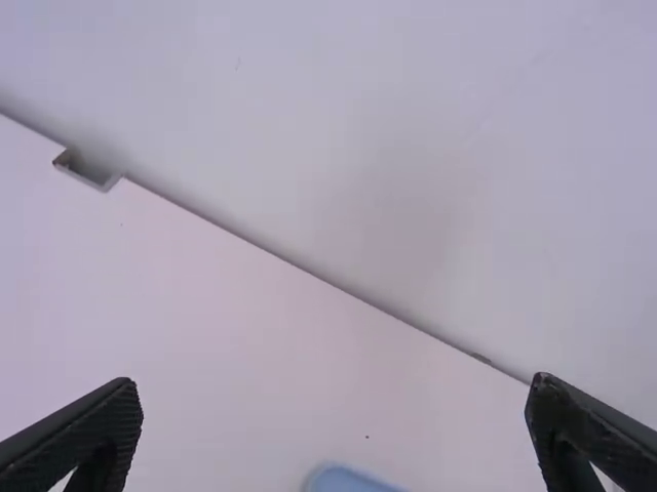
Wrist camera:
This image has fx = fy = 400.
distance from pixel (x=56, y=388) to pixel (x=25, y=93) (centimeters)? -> Between pixel (x=56, y=388) and pixel (x=25, y=93), the distance is 32.7 centimeters.
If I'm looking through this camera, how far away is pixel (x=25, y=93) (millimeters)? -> Pixel (x=25, y=93) lies at roughly 441 millimeters from the camera.
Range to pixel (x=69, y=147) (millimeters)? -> Along the camera's viewing axis, pixel (x=69, y=147) is 484 millimeters out.
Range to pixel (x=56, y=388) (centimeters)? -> From where the picture was taken, pixel (x=56, y=388) is about 33.8 centimeters away.
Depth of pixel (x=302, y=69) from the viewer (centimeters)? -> In this image, the depth of pixel (x=302, y=69) is roughly 34.2 centimeters.
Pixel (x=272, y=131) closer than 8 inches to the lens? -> no
